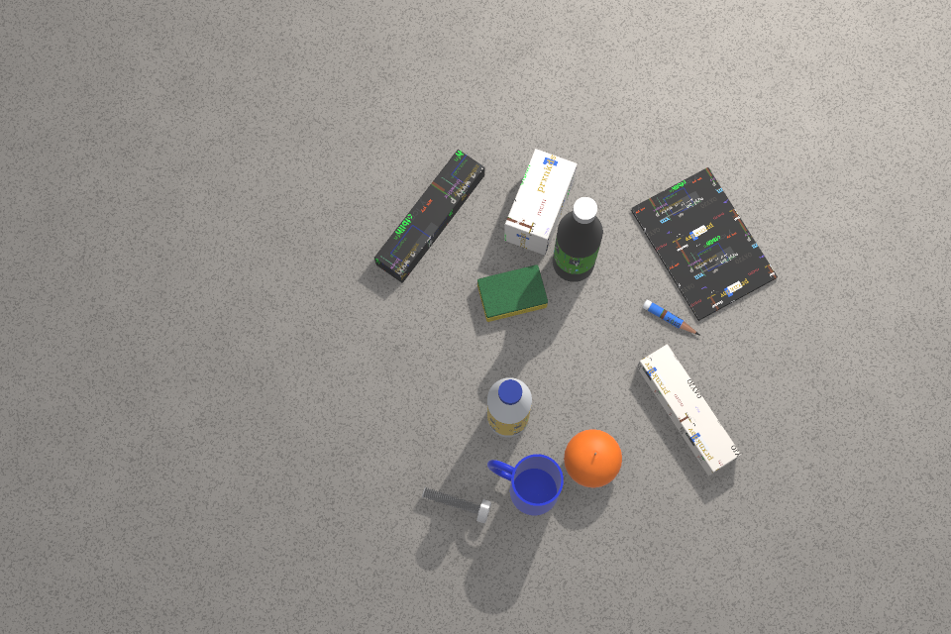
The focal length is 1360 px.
Depth to the book located at (703, 244), please. Answer: I'd estimate 1.91 m.
So how far away from us is the box located at (687, 410) in this picture? Answer: 1.82 m.
How far does the camera sit from the bolt located at (460, 503)? Answer: Looks like 1.82 m.
